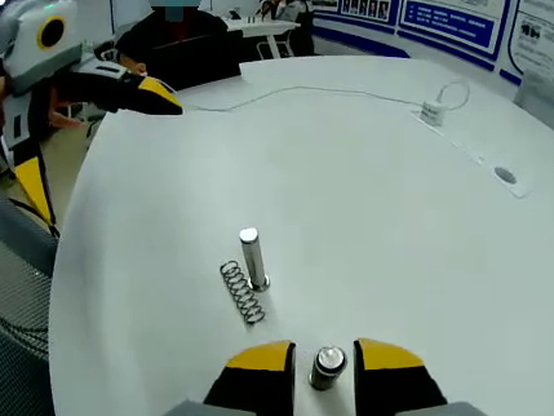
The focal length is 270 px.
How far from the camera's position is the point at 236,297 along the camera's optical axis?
7.56 inches

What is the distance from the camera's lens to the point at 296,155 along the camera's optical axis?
33.4 cm

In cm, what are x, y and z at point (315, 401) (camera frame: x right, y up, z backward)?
(1.9, -12.0, -13.8)

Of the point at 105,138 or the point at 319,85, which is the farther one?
the point at 319,85

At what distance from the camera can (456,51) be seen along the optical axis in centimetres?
166.4

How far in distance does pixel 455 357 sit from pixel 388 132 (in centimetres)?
33.1

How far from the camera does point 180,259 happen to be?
22.6cm

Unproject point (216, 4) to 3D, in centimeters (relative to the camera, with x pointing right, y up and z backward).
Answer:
(-114.6, 323.3, -341.2)

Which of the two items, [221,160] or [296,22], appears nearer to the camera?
[221,160]

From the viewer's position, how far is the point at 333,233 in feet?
0.79

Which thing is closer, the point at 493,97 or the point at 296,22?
the point at 493,97

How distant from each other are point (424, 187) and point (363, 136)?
0.13 metres

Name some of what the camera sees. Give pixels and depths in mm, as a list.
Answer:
- sprung pin [328, 368]: 106 mm
- table [490, 283]: 181 mm
- bare pin [251, 257]: 174 mm
- loose spring [242, 291]: 196 mm

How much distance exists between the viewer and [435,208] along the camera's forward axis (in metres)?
0.26

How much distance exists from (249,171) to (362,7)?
3.42 m

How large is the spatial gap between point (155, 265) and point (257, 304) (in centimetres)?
10.3

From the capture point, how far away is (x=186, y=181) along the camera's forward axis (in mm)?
305

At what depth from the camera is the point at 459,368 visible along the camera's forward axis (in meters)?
0.14
